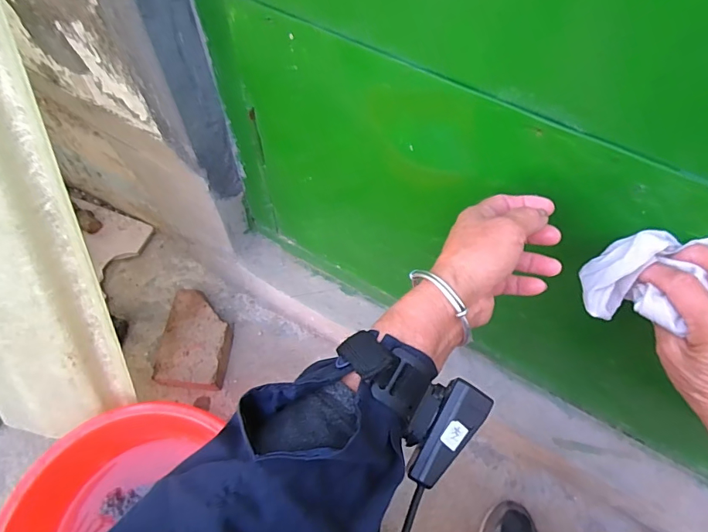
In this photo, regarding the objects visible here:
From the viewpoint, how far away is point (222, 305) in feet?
2.76

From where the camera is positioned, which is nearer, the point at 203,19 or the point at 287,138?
the point at 203,19

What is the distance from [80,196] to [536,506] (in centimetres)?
102.5

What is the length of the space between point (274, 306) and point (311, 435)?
1.902ft

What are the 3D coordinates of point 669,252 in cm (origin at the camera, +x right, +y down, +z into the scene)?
(24.5, -1.1, 34.3)

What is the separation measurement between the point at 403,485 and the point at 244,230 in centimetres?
48.7

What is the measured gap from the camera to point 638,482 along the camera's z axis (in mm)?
623

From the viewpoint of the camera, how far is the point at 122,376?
637 mm

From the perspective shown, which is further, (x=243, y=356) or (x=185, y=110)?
(x=243, y=356)

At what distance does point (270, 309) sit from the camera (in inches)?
32.54

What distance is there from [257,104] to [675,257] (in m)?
0.43

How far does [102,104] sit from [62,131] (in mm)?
183

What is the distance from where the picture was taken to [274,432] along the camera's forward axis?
0.25 meters

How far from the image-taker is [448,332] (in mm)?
285

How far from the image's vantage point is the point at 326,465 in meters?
0.24

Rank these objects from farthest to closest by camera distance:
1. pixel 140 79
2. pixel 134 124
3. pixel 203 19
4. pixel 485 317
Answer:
pixel 134 124
pixel 140 79
pixel 203 19
pixel 485 317

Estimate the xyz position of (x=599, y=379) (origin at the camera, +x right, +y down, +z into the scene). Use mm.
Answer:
(361, 166, 649)

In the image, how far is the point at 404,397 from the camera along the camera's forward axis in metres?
0.26

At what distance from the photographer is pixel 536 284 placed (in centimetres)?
35.0

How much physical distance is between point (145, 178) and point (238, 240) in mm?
173

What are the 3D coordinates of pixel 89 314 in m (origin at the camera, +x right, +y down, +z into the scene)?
(-0.321, 0.059, 0.536)

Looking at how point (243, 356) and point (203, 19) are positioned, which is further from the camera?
point (243, 356)

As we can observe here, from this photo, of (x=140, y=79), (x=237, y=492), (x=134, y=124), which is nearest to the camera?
(x=237, y=492)
